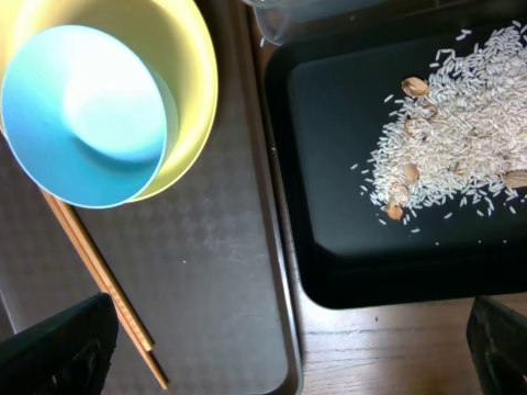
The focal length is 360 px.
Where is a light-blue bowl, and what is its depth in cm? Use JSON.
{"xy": [82, 105], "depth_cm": 28.0}
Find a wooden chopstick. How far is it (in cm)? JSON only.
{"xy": [69, 223], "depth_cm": 31.0}
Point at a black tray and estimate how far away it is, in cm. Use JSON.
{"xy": [370, 263], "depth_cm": 29.0}
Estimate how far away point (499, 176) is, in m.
0.258
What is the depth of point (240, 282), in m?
0.308
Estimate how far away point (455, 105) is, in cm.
24.8
